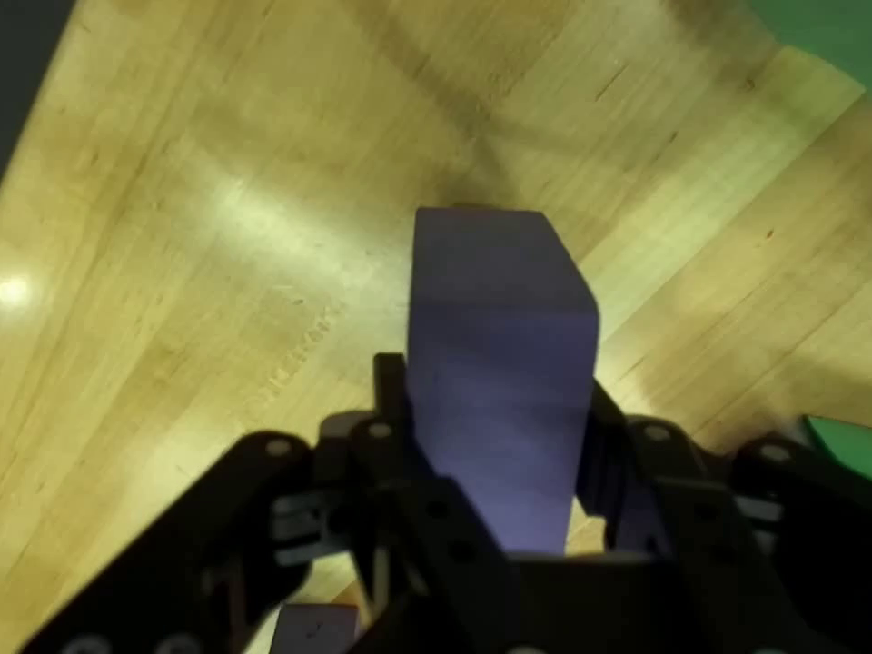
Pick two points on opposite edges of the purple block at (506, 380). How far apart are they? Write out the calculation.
Actual size ≈ 3.7 cm
Edge pixels: (405, 373), (592, 386)
Size in pixels = √((592 − 405)² + (386 − 373)²) = 187 px
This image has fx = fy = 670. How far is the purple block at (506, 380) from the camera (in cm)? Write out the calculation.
Distance from the camera = focal length × actual size ÷ size in pixels = 670 × 3.7 ÷ 187 = 13.3 cm
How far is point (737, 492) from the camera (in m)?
0.12
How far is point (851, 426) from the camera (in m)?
0.23
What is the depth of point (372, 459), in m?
0.12
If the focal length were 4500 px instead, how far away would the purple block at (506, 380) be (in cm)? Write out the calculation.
Distance from the camera = focal length × actual size ÷ size in pixels = 4500 × 3.7 ÷ 187 = 89.0 cm
